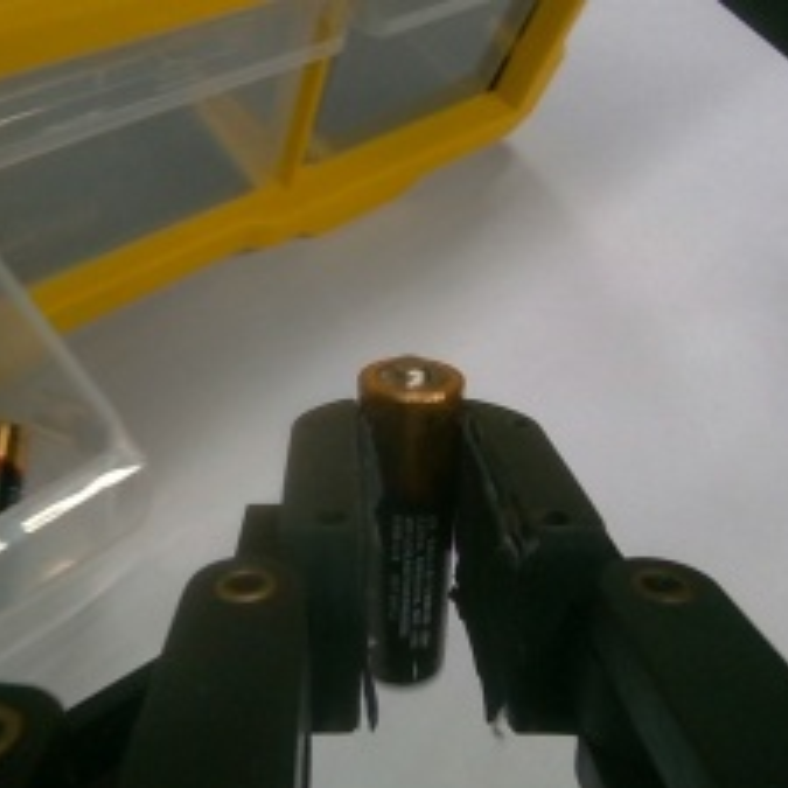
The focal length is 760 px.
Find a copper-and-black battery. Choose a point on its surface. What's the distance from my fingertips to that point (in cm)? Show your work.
Where the fingertips would meet: at (405, 464), depth ≈ 11.2 cm
Copper-and-black battery: at (411, 390), depth ≈ 8.8 cm
Ahead = object depth - fingertip depth = 8.8 - 11.2 = -2.4 cm
Right of the fingertips ≈ -0.2 cm
Down from the fingertips ≈ -1.0 cm
Distance = sqrt(ahead^2 + right^2 + down^2) = sqrt((-2.4)^2 + (-0.2)^2 + (-1.0)^2) = 2.6 cm
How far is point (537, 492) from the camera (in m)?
0.079
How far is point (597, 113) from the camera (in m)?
0.384
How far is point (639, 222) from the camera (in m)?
0.354
